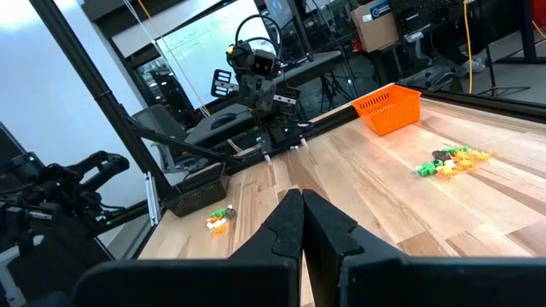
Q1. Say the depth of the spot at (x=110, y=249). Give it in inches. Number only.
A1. 115.2

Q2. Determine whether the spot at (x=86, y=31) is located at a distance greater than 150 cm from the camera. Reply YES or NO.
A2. YES

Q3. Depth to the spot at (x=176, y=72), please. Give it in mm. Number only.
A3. 3236

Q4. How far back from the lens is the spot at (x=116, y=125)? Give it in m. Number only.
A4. 0.706

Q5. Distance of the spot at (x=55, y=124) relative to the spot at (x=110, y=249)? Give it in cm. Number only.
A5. 139.2

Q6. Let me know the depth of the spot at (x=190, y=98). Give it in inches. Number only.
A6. 130.4

